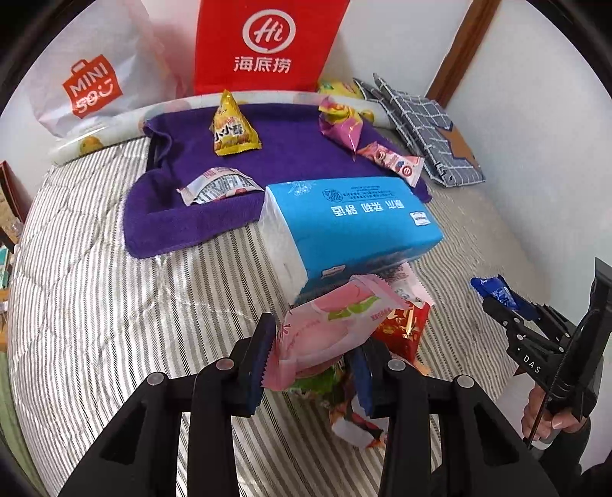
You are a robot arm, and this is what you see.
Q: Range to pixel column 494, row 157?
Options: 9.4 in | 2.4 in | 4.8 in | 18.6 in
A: 18.6 in
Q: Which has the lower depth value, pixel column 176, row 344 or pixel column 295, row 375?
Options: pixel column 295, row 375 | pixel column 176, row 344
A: pixel column 295, row 375
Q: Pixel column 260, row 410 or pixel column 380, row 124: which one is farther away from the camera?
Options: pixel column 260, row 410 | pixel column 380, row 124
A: pixel column 380, row 124
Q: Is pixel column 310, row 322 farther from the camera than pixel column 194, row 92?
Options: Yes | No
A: No
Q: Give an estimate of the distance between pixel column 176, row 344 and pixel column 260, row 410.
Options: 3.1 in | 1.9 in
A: 3.1 in
